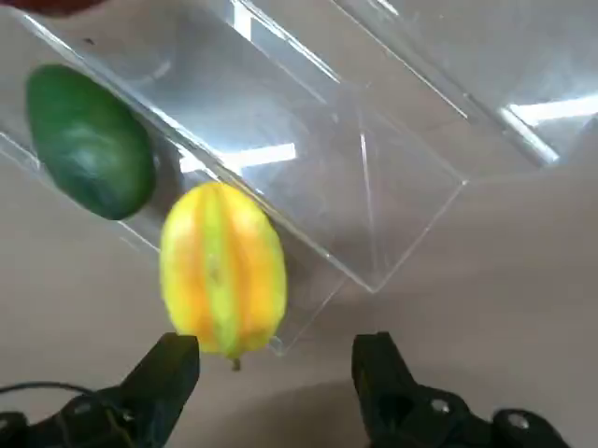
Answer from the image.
What's the range from the camera to the green avocado? I need it in inches. Roughly is fine. about 7 inches
Depth reading at point (394, 124)? I need it in inches. Roughly is fine. about 11 inches
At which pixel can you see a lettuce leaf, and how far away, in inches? I don't see a lettuce leaf.
